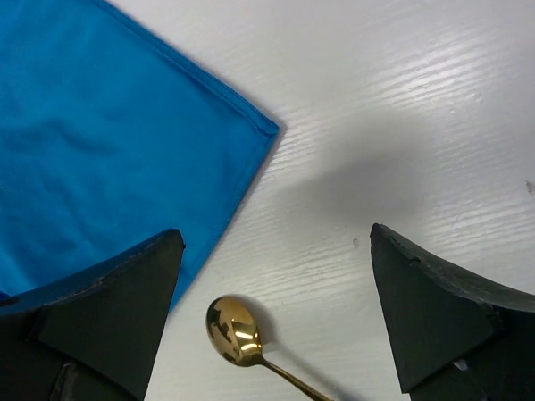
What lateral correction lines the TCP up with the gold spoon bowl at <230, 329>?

Lining my fingers up with the gold spoon bowl at <230, 329> takes a sideways move of 3.1 centimetres left.

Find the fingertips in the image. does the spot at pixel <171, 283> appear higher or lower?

In the image, the spot at pixel <171, 283> appears lower than the fingertips.

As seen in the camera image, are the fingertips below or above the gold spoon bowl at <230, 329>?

In the camera image, the fingertips are above the gold spoon bowl at <230, 329>.

